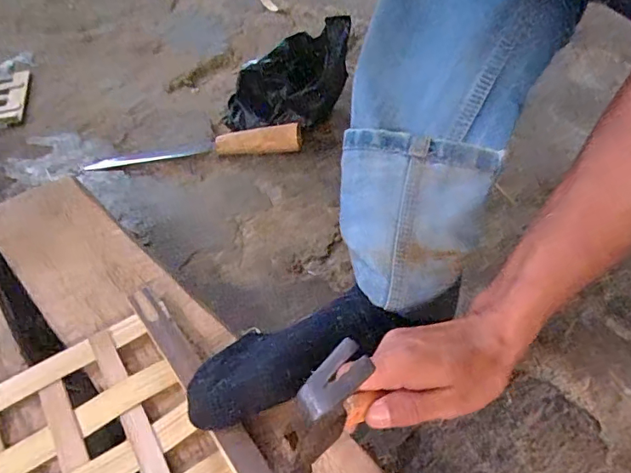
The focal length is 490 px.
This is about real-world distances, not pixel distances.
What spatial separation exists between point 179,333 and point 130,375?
5.4cm

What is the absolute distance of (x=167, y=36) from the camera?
118.3cm

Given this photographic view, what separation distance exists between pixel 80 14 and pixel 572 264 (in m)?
1.349

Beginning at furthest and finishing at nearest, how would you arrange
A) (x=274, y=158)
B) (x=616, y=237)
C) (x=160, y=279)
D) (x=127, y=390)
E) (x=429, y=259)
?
(x=274, y=158), (x=160, y=279), (x=127, y=390), (x=429, y=259), (x=616, y=237)

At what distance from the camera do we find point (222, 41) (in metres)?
1.268

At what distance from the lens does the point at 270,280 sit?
568 mm

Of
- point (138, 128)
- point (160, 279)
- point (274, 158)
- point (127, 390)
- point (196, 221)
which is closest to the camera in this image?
point (127, 390)

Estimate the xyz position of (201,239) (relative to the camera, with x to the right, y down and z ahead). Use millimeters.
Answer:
(-148, 4, 628)

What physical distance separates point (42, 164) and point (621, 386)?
81.3 cm

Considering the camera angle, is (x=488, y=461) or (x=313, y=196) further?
(x=313, y=196)

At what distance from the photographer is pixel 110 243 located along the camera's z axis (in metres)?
0.533

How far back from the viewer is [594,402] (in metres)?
0.448

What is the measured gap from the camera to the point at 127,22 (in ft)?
3.928

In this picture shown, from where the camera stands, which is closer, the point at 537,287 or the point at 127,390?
the point at 537,287

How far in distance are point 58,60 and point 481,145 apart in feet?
3.233

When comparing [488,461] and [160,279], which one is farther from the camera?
[160,279]

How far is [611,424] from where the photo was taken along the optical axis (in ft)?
1.423

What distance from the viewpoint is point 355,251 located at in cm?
38.1

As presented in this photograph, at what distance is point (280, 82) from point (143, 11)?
62.9 centimetres

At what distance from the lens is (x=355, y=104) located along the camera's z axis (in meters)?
0.390

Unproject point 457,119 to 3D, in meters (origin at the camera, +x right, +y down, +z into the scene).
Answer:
(0.103, -0.085, 0.350)

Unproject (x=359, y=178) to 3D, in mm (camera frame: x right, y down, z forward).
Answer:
(34, -46, 381)

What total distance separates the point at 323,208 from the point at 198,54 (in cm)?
77.9
